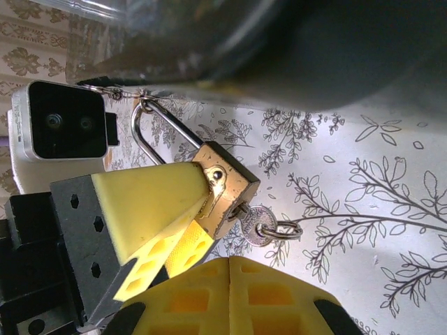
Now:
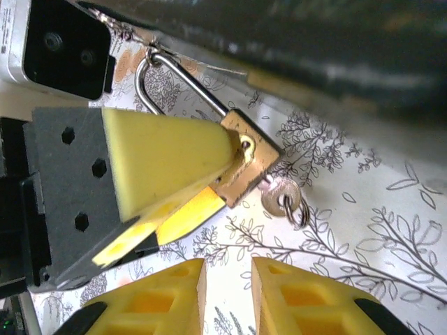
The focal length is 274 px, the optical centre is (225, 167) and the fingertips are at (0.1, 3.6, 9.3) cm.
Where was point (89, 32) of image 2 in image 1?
[82, 103]
